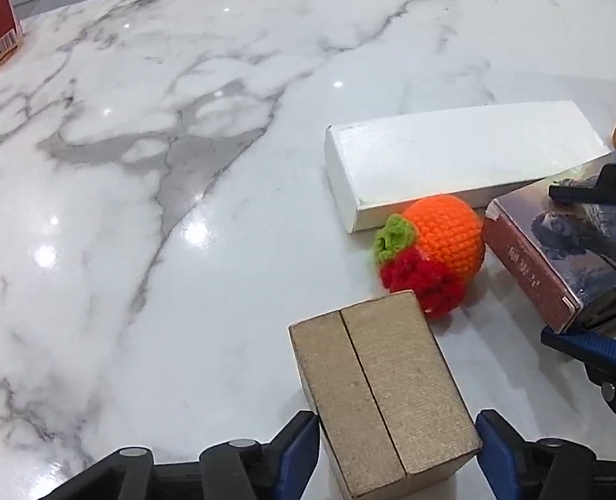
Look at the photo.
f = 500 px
distant one of point 182,4, the marble bench near 144,136 - point 182,4
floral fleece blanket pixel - not in frame
crochet orange (x, y) - 433,250
